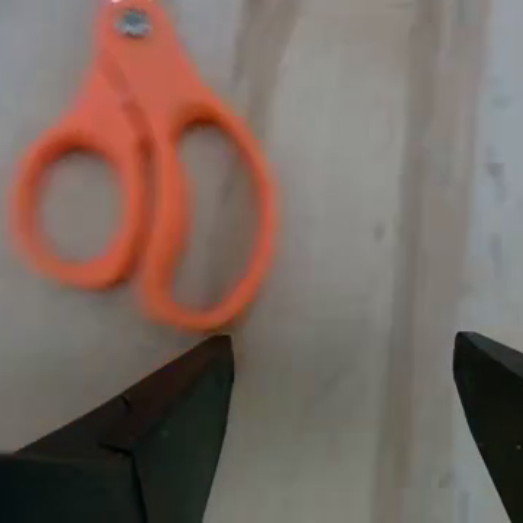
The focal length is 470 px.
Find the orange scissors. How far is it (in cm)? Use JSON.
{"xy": [144, 100], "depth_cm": 10.9}
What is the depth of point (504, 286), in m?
0.13
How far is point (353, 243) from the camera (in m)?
0.12
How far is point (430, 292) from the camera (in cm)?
12.8
